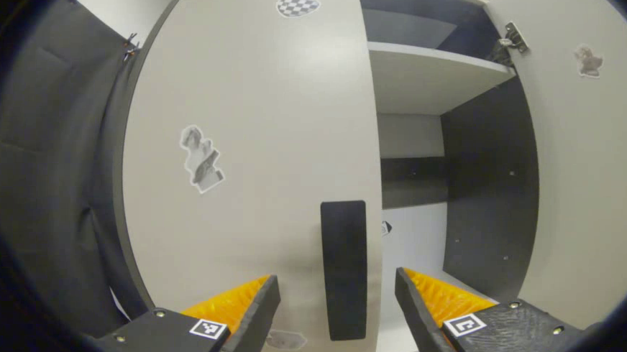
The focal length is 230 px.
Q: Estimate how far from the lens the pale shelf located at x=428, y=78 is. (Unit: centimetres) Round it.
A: Around 29 cm.
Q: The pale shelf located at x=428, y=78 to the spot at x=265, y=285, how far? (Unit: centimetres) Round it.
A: Around 37 cm.
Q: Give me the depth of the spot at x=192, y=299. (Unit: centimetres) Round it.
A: Around 19 cm.
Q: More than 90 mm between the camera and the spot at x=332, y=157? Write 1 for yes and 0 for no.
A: 1
